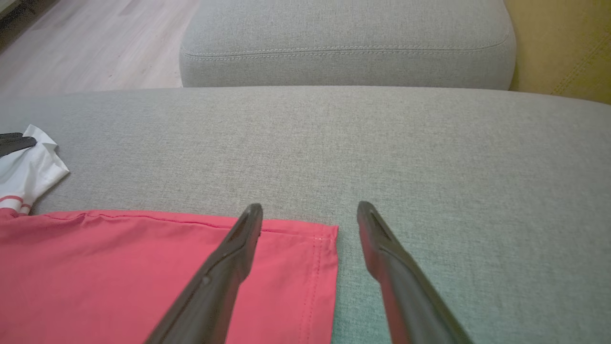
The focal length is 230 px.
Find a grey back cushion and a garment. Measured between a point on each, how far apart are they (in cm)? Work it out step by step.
Grey back cushion: at (344, 43), depth: about 32.9 cm
Garment: at (142, 272), depth: about 16.1 cm
Difference in the image plane: about 31.5 cm
Depth difference = 32.9 - 16.1 = 16.8 cm
Straight-line distance = sqrt(difference in the image plane^2 + depth difference^2) = sqrt(31.5^2 + 16.8^2) = 35.7 cm
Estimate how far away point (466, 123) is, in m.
0.208
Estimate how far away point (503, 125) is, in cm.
20.3
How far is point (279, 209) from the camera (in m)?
0.174
